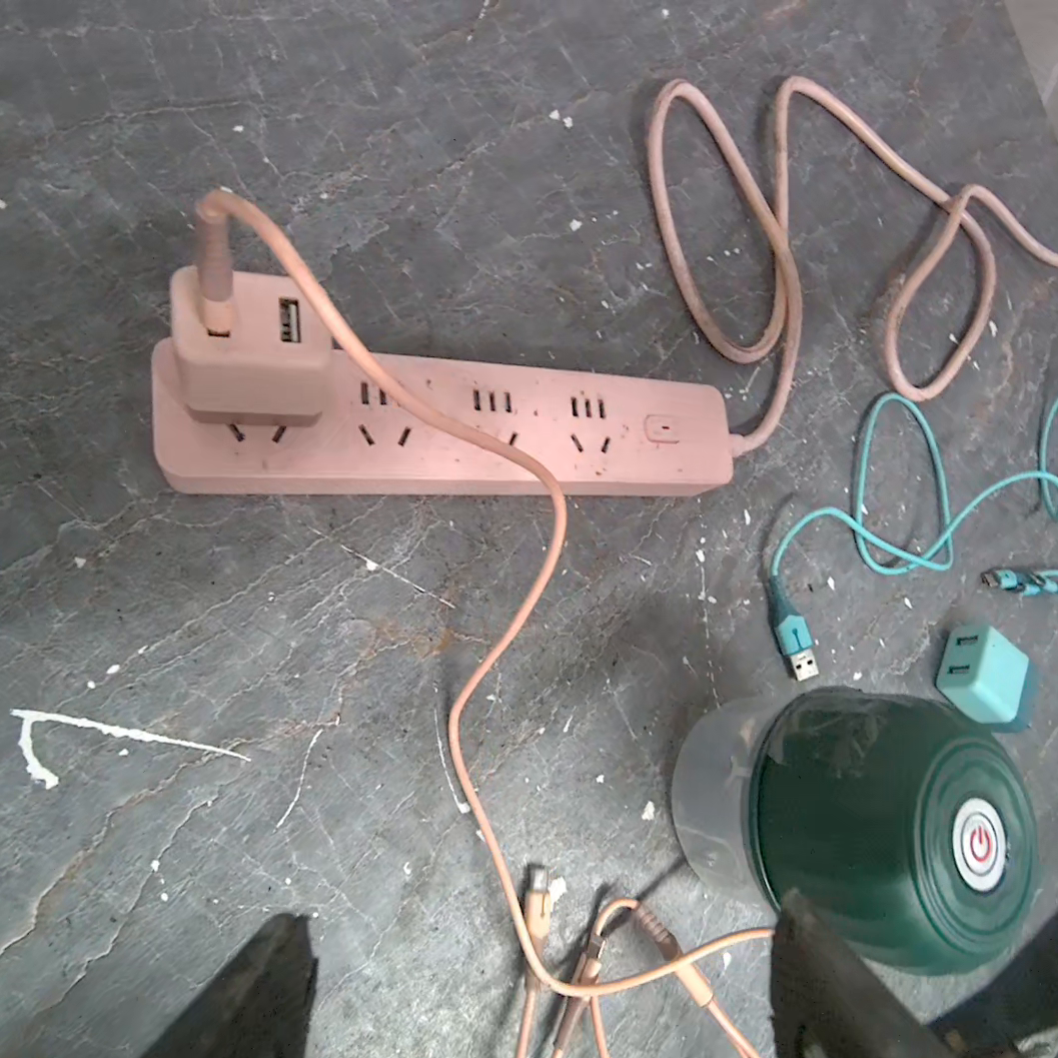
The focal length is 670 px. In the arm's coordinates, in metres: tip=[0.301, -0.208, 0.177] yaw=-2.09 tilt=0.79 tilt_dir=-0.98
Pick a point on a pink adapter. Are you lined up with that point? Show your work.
Pink adapter: at (272, 418)
Spot straight below the gripper: (353, 823)
Error right in the image ≈ -0.038 m
Error up in the image ≈ 0.121 m
Image right, in the arm's axes = (cos(yaw), sin(yaw)) = (cos(-2.09), sin(-2.09)) = (-0.496, -0.868)
Image up, in the arm's axes = (-sin(yaw), cos(yaw)) = (0.868, -0.496)
Move = error right * image right + error up * image up = -0.038 * (-0.496, -0.868) + 0.121 * (0.868, -0.496) = (0.124, -0.027) m
Goal = tip + move = (0.301, -0.208) + (0.124, -0.027) = (0.425, -0.235) m
Length of the move = sqrt(0.124^2 + (-0.027)^2) = 0.127 m
Lined up (within 0.02 m)? 0.127 >= 0.02, so no
